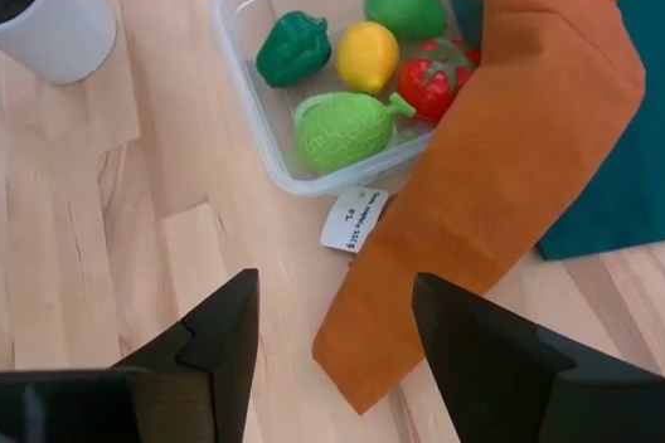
The true width of the dark green pepper seen at 295,50 is 1.6 in.
Looking through the camera, the orange cloth seen at 542,111 is about 7.7 in away.
A string stretched from the dark green pepper seen at 295,50 to the orange cloth seen at 542,111 would measure 6.3 in.
Measured point to point, the yellow lemon seen at 368,44 and the white label seen at 360,203 are 4.1 in apart.
